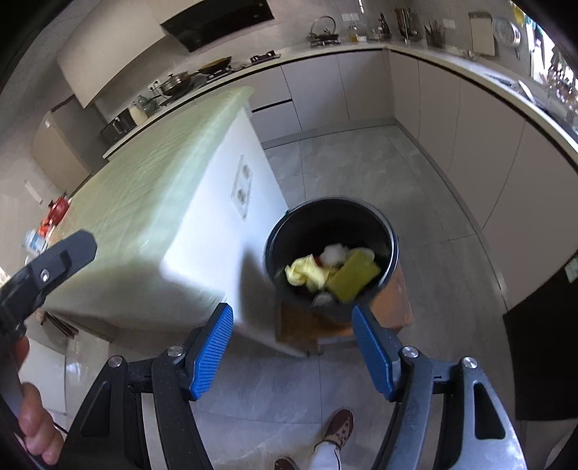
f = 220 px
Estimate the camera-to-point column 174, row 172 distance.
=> Looks like 30.7 cm.
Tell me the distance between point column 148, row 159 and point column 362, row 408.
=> 112.4 cm or so.
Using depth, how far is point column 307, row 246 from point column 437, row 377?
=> Straight line: 45.9 cm.
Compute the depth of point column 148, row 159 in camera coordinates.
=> Close to 42.8 cm.
